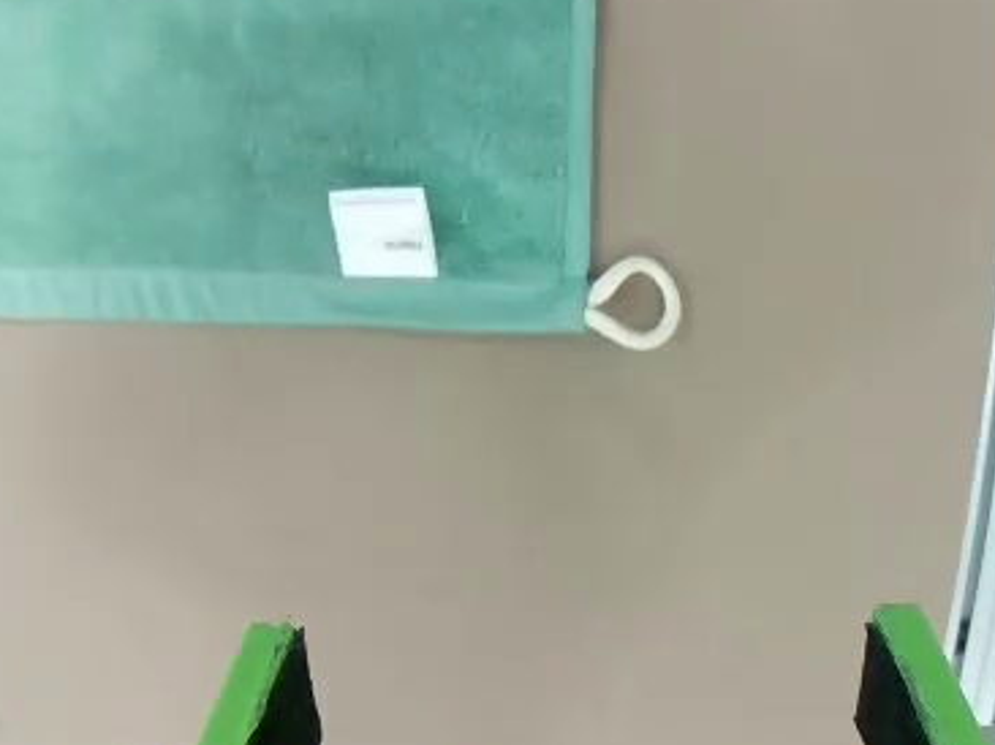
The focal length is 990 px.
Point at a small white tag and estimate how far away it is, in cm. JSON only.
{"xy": [381, 227], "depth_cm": 32.1}
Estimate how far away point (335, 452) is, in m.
0.339
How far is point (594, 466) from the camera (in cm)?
33.1
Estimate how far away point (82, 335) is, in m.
0.341
